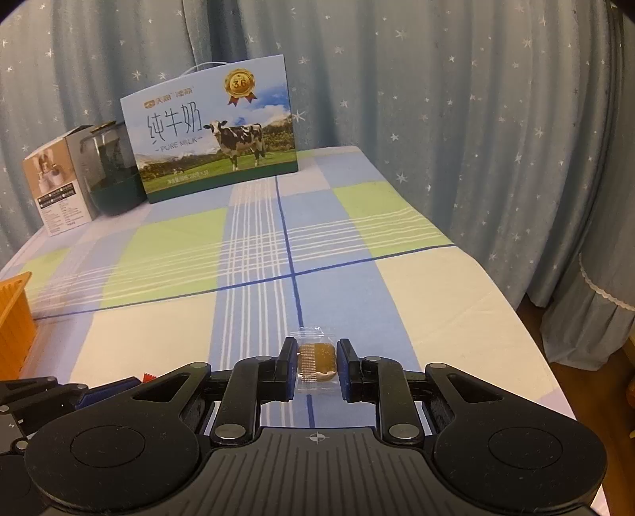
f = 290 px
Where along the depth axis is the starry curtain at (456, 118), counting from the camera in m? 0.679 m
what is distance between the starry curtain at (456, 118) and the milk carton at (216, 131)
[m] 0.640 m
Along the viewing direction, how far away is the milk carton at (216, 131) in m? 0.417 m
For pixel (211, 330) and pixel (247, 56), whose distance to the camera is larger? pixel (247, 56)
